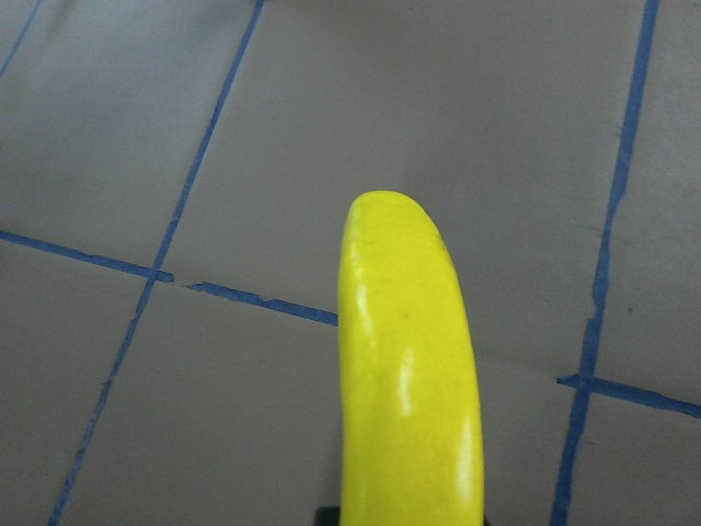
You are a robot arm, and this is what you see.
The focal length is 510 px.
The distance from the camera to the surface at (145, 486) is 0.433 metres.
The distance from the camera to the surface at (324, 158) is 0.484 metres.
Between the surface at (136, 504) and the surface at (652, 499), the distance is 0.393 metres.
